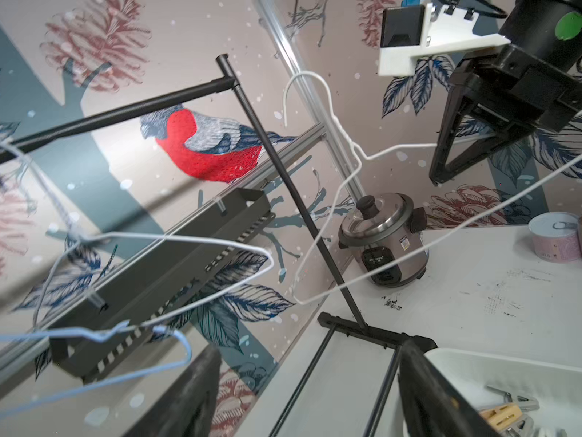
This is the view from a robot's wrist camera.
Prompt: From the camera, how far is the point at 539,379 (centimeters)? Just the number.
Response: 31.0

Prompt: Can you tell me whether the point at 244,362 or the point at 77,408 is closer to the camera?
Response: point at 77,408

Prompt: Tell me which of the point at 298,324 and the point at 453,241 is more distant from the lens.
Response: point at 298,324

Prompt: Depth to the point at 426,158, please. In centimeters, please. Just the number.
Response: 67.0

